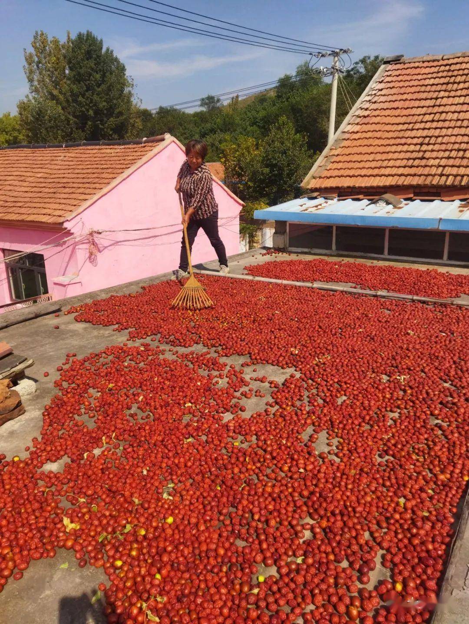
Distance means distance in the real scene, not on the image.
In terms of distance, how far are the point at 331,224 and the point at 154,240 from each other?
5.61 meters

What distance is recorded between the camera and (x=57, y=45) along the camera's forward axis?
3872 cm

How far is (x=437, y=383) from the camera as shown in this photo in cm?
530

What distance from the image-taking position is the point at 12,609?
271cm

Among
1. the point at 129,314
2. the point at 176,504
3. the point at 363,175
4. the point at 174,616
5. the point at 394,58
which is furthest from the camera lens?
the point at 394,58

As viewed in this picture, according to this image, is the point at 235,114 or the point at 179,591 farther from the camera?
the point at 235,114

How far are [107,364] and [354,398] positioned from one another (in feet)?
11.0

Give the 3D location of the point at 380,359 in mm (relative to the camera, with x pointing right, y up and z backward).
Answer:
(1986, -645, -5918)

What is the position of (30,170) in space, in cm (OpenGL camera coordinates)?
(-703, 488, -1498)

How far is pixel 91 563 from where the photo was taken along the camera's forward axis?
3012 mm

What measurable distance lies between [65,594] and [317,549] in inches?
67.1

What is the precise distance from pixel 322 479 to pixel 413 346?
10.8 feet

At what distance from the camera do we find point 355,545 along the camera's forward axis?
307 centimetres

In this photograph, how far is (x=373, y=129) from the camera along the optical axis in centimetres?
1475

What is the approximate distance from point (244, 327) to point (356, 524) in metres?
4.28

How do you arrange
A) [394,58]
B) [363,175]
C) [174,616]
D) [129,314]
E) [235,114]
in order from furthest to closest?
[235,114], [394,58], [363,175], [129,314], [174,616]

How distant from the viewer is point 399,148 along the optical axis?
44.4ft

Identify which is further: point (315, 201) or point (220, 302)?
point (315, 201)

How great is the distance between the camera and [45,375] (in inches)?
228

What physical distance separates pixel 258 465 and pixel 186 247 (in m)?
5.90

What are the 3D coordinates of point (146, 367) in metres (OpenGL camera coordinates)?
(-1.19, -0.76, -5.91)

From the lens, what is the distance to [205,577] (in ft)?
9.38
